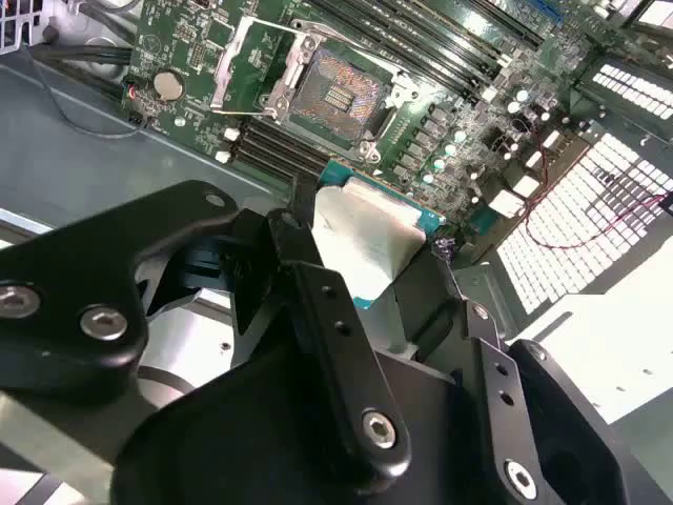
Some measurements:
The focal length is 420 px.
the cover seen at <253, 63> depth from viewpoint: 0.29 metres
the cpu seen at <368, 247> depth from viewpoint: 0.15 metres
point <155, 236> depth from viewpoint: 0.08 metres
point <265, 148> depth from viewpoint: 0.33 metres
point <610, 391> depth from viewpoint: 0.54 metres
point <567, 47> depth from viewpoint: 0.28 metres
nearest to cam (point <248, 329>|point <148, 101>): point <248, 329>
